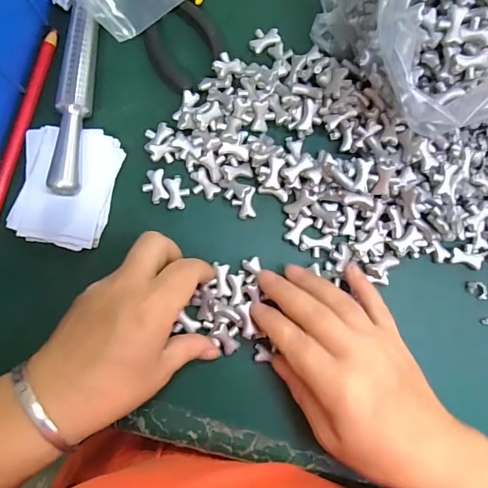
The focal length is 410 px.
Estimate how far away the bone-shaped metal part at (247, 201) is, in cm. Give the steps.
Edges: (250, 187), (251, 218)
True size ≈ 2.3 cm
Size in pixels = √((251 − 250)² + (218 − 187)²) = 31 px
Depth = focal length × true size ÷ size in pixels = 410 × 2.3 ÷ 31 = 30.4 cm
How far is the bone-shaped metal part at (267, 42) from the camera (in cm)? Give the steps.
Edges: (249, 46), (278, 30)
True size ≈ 2.5 cm
Size in pixels = √((278 − 249)² + (46 − 30)²) = 33 px
Depth = focal length × true size ÷ size in pixels = 410 × 2.5 ÷ 33 = 31.1 cm
